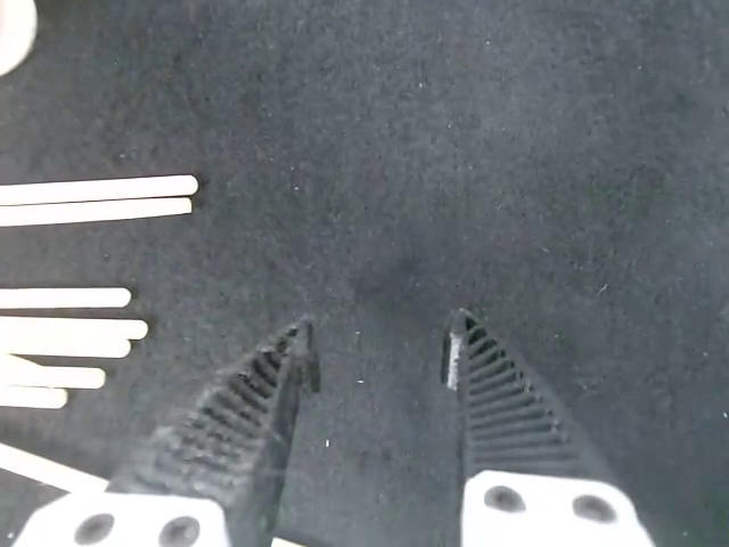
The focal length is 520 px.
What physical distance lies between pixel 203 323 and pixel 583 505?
0.120 meters

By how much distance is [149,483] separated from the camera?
8.2cm

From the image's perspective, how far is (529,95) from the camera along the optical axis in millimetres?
163

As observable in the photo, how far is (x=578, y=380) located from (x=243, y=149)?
129 mm

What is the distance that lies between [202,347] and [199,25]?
10.0 cm

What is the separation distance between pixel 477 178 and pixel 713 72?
82 millimetres

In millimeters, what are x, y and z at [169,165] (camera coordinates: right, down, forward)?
(-59, -31, 162)

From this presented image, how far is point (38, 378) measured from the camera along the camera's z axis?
16.1 centimetres

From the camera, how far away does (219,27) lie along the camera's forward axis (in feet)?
0.529

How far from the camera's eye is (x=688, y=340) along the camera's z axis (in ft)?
0.547

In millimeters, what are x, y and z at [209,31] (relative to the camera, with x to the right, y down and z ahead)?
(-46, -73, 161)

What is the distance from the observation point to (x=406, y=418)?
0.165m

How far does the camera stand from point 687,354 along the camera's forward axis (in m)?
0.167

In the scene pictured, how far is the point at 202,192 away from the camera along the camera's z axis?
162mm

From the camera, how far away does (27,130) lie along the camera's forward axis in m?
0.161

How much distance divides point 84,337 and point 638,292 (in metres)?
0.175

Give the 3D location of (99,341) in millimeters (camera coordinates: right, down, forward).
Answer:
(-80, 23, 161)

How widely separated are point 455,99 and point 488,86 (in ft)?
0.037
